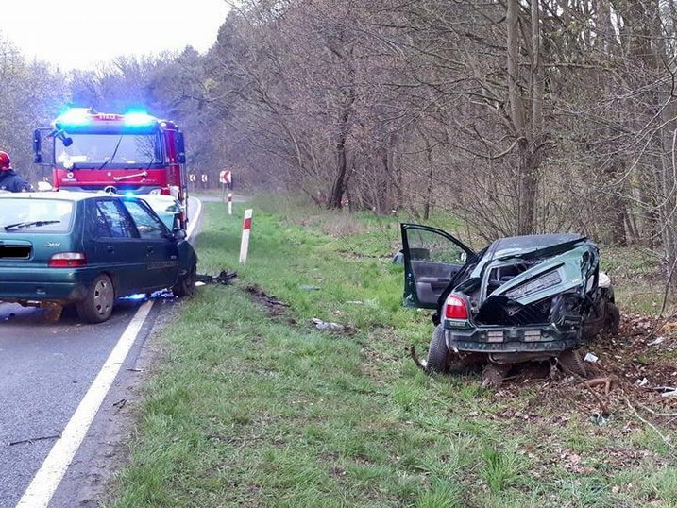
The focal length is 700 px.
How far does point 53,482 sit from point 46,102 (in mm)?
33462

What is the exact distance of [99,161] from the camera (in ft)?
44.0

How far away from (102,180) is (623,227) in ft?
31.5

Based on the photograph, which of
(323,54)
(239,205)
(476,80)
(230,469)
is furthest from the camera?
(239,205)

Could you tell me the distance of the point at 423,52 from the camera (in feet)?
42.4

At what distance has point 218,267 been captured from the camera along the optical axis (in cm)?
1235

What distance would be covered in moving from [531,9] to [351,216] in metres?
12.4

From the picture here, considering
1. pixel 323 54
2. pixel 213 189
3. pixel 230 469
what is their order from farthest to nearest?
pixel 213 189, pixel 323 54, pixel 230 469

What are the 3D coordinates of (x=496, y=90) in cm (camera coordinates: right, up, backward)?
(280, 292, -1258)

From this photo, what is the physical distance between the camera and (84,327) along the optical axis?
7.76 metres

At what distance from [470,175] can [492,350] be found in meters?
7.25

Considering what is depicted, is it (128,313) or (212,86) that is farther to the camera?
(212,86)

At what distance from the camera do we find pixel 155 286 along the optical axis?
29.6 feet

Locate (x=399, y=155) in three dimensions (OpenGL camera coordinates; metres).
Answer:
(1.50, 2.42, -17.31)

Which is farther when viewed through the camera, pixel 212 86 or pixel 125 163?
pixel 212 86

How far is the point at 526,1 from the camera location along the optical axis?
514 inches

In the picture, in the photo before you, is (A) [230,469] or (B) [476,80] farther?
(B) [476,80]

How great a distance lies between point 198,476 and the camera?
3885 mm

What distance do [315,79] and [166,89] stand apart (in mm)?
35241

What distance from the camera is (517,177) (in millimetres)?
11696

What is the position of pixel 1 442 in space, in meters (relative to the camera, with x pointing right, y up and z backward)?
(-2.10, -1.17, -4.36)

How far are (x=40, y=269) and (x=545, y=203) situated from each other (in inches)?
316

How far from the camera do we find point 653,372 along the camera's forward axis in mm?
6502
